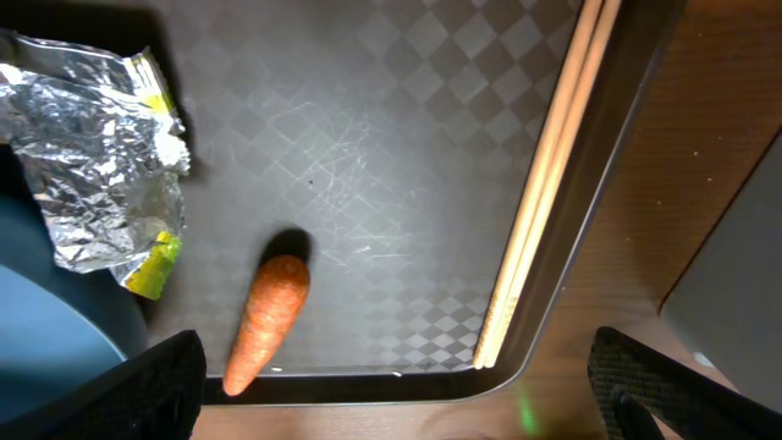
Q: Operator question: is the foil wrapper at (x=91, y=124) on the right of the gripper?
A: nope
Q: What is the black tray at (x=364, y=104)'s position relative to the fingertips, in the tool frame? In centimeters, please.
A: left by 1.0 centimetres, then up by 4.6 centimetres, then forward by 9.5 centimetres
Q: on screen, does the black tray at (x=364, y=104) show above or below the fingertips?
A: above
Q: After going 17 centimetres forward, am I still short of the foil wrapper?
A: nope
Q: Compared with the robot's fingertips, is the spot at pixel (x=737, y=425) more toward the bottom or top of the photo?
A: bottom
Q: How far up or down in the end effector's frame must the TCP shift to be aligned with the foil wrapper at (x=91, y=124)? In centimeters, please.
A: up by 4.1 centimetres
